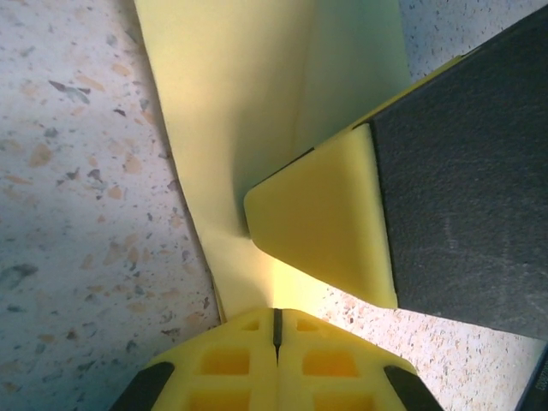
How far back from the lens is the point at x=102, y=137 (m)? 0.068
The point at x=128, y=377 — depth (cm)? 7.2
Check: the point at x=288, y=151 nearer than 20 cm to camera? yes
